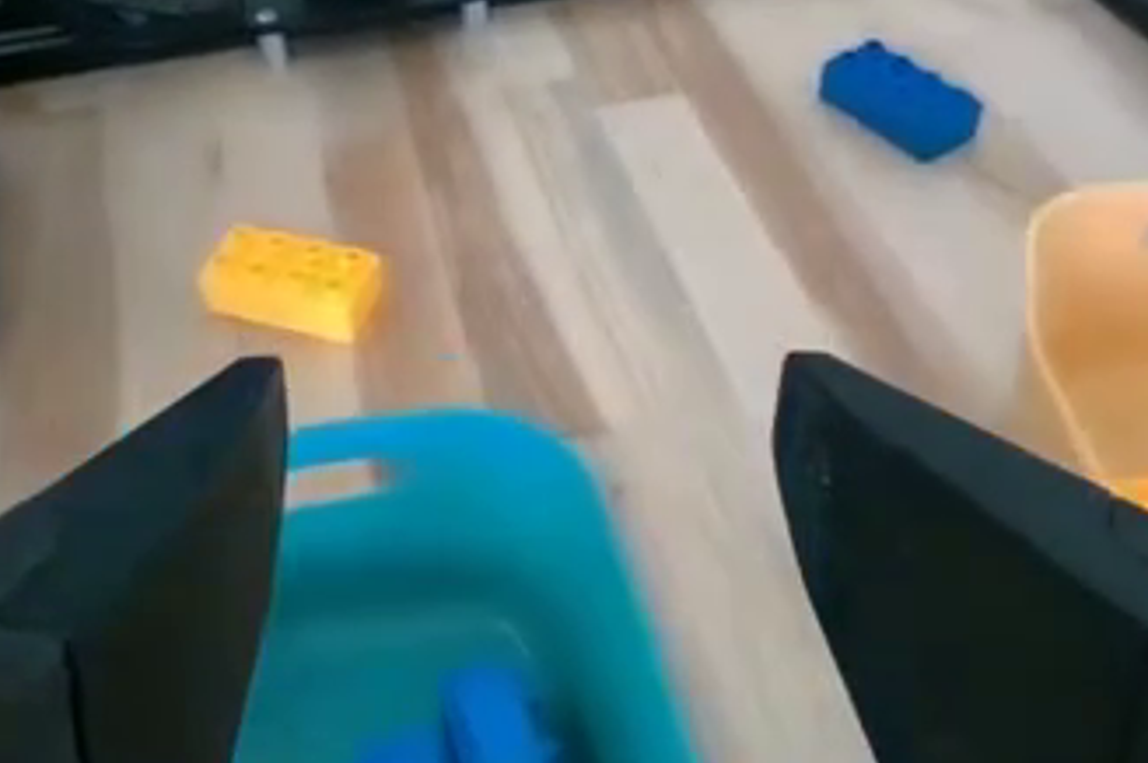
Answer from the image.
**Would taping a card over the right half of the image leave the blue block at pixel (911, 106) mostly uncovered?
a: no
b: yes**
a

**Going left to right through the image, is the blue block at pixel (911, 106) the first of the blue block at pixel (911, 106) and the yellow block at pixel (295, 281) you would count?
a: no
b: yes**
a

